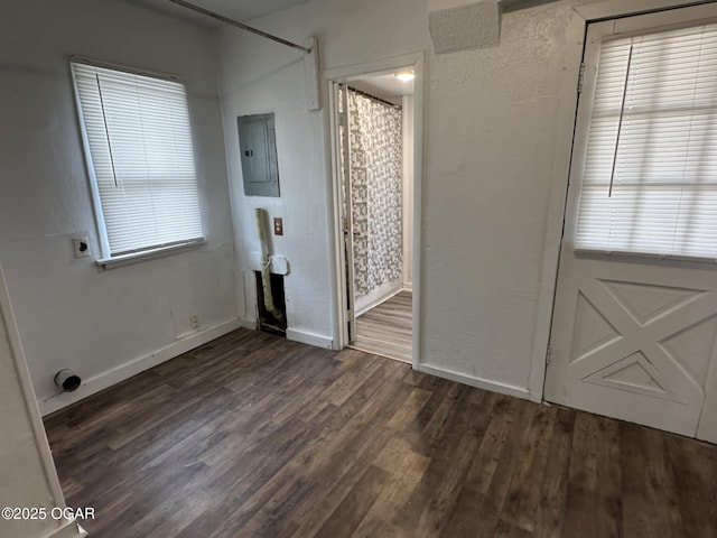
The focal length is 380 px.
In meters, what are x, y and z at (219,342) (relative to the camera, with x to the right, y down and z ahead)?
(-1.21, 0.64, 3.27)

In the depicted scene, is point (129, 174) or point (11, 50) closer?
point (11, 50)

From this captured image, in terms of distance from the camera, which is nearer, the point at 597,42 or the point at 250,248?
the point at 597,42

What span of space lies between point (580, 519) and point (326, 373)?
5.47 ft

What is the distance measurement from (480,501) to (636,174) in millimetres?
1727

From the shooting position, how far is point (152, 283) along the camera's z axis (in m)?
2.81

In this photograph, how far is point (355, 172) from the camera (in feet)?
11.3

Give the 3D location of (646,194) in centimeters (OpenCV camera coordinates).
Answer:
(143, -37, 186)

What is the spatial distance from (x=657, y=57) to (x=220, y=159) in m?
2.95

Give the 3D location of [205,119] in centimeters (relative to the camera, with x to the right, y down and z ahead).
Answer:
(-124, -121, 305)

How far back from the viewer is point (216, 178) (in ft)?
10.5

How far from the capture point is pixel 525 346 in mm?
2291

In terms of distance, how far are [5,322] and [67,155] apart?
142cm

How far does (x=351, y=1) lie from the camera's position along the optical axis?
237cm

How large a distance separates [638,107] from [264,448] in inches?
99.9

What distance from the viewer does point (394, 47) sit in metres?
2.29

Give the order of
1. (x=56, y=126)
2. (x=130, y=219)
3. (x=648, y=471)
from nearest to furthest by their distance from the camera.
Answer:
(x=648, y=471) → (x=56, y=126) → (x=130, y=219)

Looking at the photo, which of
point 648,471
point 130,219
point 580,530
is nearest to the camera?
point 580,530

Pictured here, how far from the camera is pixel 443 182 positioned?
91.2 inches

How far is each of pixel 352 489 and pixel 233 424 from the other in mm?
855

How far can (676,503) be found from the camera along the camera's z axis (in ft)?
5.32

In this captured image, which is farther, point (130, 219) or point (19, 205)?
point (130, 219)

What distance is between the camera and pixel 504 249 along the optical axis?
2221 mm
